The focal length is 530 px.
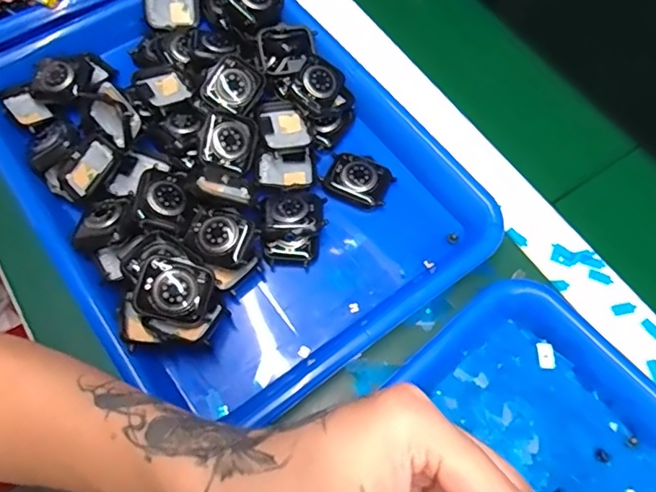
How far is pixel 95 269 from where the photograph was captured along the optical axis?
1.093ft

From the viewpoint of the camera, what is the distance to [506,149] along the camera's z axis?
1692mm

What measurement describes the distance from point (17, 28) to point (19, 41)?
1.1 centimetres

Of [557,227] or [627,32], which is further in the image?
[627,32]

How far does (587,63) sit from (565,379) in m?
2.12

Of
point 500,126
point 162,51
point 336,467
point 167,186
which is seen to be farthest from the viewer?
point 500,126

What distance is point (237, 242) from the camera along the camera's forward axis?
32.9cm

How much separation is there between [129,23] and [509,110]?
4.695 feet

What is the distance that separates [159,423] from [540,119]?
1.64 m

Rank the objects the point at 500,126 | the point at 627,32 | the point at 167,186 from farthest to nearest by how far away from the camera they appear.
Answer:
1. the point at 627,32
2. the point at 500,126
3. the point at 167,186

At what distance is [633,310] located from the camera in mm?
345

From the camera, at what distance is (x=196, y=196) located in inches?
13.51

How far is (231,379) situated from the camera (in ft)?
1.04

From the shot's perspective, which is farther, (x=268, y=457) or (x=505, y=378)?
(x=505, y=378)

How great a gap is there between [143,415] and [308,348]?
121 millimetres

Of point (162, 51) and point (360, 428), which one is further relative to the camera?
point (162, 51)

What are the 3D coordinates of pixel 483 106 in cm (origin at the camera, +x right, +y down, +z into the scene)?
(48.3, -43.3, 163.9)

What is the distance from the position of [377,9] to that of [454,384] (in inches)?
33.19

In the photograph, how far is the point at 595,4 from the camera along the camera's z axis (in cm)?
191.2

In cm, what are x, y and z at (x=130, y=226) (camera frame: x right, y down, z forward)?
(-12.4, -1.2, 32.8)

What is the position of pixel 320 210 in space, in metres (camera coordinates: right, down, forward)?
(-0.005, -0.024, 0.351)

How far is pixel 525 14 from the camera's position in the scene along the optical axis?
6.495 ft

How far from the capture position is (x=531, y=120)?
1632mm
